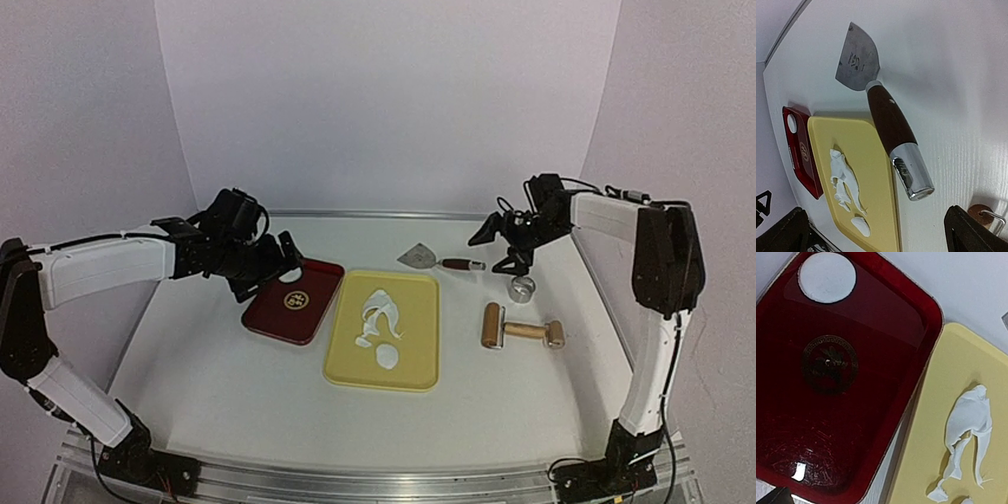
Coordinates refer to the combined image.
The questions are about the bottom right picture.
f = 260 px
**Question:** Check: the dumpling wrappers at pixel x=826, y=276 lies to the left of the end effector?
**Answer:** yes

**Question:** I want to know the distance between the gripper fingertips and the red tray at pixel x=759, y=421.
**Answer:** 16.2 centimeters

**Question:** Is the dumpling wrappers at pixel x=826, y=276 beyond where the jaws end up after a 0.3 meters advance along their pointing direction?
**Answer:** no

